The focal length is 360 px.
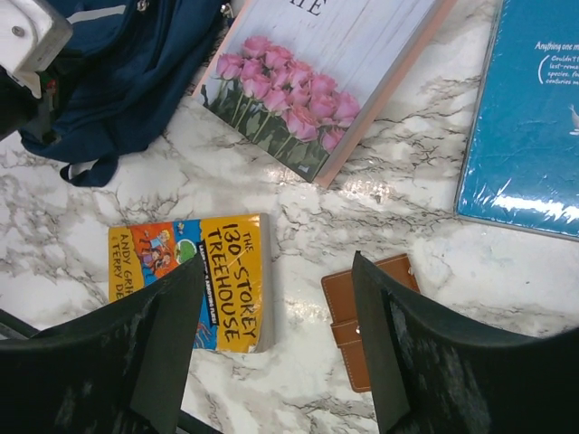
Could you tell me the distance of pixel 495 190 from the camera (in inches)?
10.36

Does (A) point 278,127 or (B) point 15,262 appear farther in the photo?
(B) point 15,262

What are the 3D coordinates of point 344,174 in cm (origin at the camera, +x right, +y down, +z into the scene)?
(4.9, -4.0, 32.9)

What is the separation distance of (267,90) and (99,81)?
181 millimetres

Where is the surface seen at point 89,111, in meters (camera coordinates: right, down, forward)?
(-0.212, -0.110, 0.362)

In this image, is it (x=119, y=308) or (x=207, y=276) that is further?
(x=207, y=276)

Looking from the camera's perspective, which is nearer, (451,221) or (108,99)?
(451,221)

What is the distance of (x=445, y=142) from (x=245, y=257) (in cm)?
20.9

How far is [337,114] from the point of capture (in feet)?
0.935

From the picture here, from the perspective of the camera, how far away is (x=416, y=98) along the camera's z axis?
0.307 metres

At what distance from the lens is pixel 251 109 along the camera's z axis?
0.314m

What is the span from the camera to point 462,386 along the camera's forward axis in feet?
0.173

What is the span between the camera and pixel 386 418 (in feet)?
0.316

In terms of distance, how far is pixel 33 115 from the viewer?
268mm

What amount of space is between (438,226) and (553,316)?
0.108 metres

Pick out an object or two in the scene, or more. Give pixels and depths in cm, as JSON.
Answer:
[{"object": "blue book", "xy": [529, 117], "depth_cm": 25.6}, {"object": "bag", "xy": [136, 63], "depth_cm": 33.6}]

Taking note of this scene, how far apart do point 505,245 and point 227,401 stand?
0.308m

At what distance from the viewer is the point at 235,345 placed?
1.089 ft
